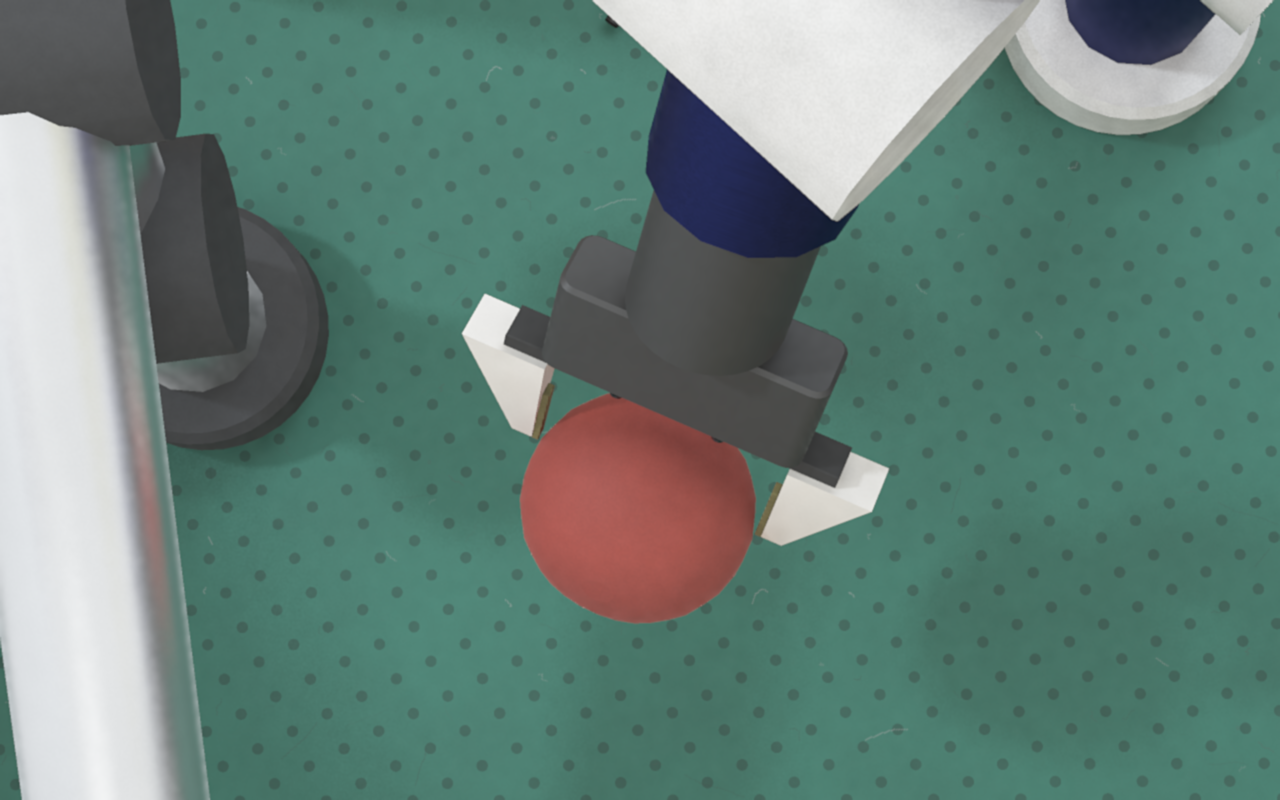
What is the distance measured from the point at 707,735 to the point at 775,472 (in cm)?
11.1

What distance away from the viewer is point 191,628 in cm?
94.7

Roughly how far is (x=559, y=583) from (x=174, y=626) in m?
0.123

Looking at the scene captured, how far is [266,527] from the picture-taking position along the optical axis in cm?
95.1

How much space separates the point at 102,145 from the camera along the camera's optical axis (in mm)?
691

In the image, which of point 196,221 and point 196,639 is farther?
point 196,639

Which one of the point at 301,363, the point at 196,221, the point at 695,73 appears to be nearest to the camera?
the point at 695,73

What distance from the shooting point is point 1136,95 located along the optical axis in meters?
0.930

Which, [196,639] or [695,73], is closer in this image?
[695,73]

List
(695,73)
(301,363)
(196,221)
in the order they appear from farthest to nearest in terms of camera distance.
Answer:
(301,363), (196,221), (695,73)

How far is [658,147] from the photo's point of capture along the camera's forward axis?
610mm

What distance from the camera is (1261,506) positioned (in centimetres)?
94.6

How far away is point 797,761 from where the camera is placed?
938mm

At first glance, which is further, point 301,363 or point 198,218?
point 301,363

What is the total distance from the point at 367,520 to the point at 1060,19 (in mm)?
347

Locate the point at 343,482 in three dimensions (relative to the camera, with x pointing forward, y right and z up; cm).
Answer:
(95.2, -12.2, -3.4)

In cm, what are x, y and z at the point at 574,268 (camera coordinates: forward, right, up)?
(68.3, -1.9, 3.9)

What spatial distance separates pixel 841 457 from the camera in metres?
0.712

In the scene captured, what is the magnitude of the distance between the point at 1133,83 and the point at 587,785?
35.9cm

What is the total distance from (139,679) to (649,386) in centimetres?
17.9

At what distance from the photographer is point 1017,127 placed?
0.965 meters

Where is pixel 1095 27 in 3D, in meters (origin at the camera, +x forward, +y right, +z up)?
(0.910, 0.179, 0.146)

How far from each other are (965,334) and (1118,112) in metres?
0.109
